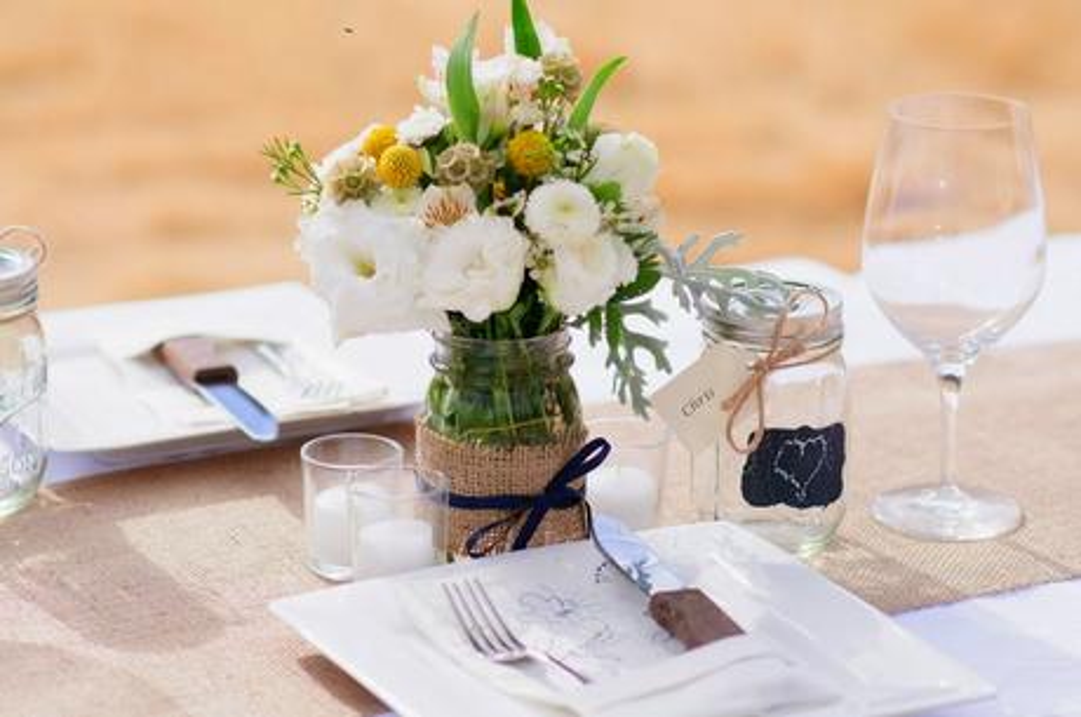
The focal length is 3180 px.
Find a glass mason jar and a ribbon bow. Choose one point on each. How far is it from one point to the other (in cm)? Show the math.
Glass mason jar: pixel (790, 424), depth ≈ 162.9 cm
Ribbon bow: pixel (771, 365), depth ≈ 160.7 cm
Difference in the image plane ≈ 3.2 cm
Depth difference = 162.9 - 160.7 = 2.2 cm
Straight-line distance = √(difference in the image plane² + depth difference²) = √(3.2² + 2.2²) = 3.9 cm
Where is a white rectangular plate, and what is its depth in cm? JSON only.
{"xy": [259, 309], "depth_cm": 198.5}
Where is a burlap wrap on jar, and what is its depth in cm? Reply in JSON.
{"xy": [501, 483], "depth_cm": 157.2}
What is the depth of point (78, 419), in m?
1.772
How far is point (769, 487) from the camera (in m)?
1.616
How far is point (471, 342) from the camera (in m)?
1.555
